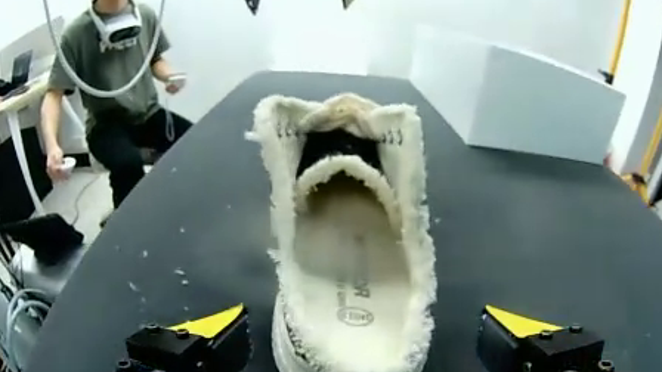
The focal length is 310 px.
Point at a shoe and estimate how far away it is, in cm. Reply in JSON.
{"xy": [345, 160], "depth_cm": 15.9}
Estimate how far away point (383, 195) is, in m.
0.167
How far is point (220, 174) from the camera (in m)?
0.278
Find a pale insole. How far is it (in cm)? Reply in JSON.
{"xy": [347, 251], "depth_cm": 17.2}
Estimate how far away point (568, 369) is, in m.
0.058
